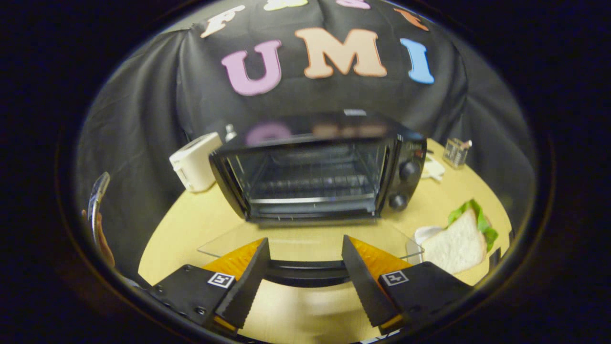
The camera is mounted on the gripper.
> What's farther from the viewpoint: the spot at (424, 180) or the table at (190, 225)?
The spot at (424, 180), I'd say.
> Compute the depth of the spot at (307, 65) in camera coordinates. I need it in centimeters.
The camera is 48.3 centimeters from the spot at (307, 65).
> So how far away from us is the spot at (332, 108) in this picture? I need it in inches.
The depth is 24.3 inches.
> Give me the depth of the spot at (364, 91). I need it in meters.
Around 0.549 meters.
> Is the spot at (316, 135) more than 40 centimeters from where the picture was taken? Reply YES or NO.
NO.
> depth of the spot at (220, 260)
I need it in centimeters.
The depth is 8.8 centimeters.
